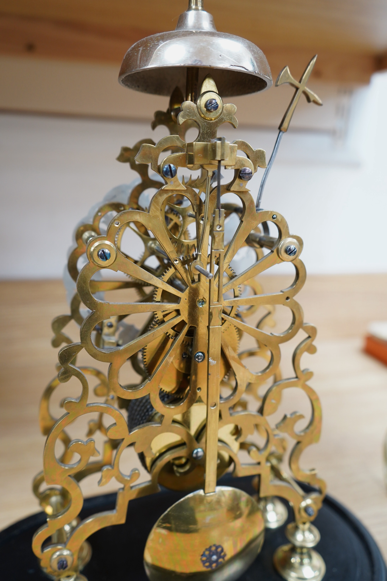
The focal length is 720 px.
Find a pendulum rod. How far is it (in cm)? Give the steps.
Position in the image: (213, 348)
Edges: (209, 493), (218, 174)
Size in the image = sqrt((218 - 209)**2 + (493 - 174)**2) = 319 px
Actual size ~ 17.0 cm
Depth = focal length * actual size / size in the image = 720 * 17.0 / 319 = 38.4 cm
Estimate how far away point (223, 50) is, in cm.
34.8
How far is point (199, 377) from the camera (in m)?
0.388
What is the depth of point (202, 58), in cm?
34.4
